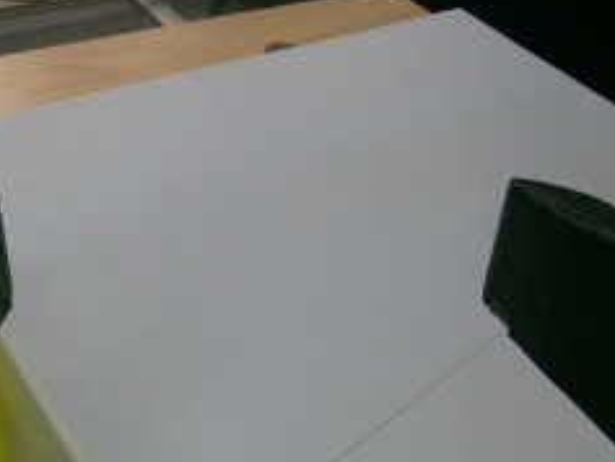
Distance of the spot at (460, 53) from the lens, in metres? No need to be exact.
0.62

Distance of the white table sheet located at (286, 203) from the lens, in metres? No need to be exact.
0.37

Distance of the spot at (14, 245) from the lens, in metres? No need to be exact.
0.28

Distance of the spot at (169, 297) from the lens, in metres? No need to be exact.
0.29

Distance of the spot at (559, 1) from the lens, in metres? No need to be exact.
1.14

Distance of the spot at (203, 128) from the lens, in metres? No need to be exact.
0.40

